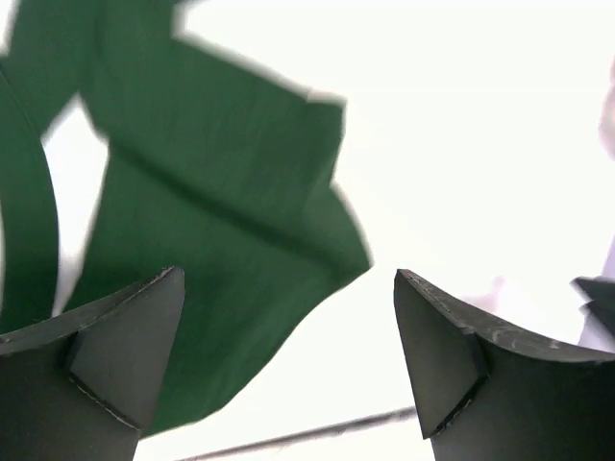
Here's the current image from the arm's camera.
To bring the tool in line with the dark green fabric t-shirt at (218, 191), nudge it left.
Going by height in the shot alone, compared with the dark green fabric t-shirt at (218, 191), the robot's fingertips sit lower.
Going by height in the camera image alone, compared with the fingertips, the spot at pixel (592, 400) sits lower.
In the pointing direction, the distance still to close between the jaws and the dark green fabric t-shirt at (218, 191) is 0.099 m.
